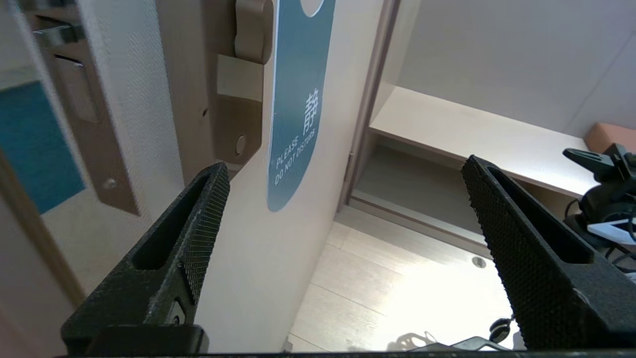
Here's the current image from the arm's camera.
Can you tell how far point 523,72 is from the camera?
128.6 centimeters.

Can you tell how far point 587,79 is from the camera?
122.0 centimeters.

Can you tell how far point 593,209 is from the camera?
57.5 centimeters.

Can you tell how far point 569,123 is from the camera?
132.3 centimeters.

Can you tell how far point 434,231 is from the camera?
134.3 centimeters.

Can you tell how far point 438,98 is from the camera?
147.1 centimeters.

